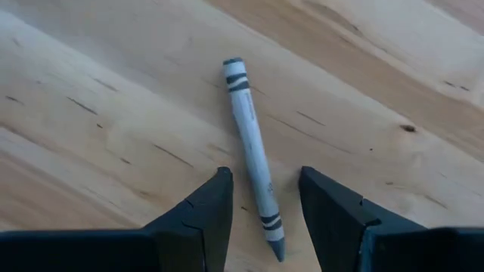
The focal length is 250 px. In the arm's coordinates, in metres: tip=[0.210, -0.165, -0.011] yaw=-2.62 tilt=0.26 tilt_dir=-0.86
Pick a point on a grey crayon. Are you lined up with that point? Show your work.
Grey crayon: pixel (254, 163)
Going straight down, the gripper lands at: (270, 177)
Gap right in the image ≈ -0.007 m
Gap up in the image ≈ 0.008 m
Image right, in the arm's axes = (cos(yaw), sin(yaw)) = (cos(-2.62), sin(-2.62)) = (-0.867, -0.498)
Image up, in the arm's axes = (-sin(yaw), cos(yaw)) = (0.498, -0.867)
Move = gap right * image right + gap up * image up = -0.007 * (-0.867, -0.498) + 0.008 * (0.498, -0.867) = (0.010, -0.003) m
Goal = tip + move = (0.210, -0.165) + (0.010, -0.003) = (0.220, -0.168) m
Distance to move = sqrt(0.010^2 + (-0.003)^2) = 0.010 m
Lined up (within 0.02 m)? 0.010 < 0.02, so yes
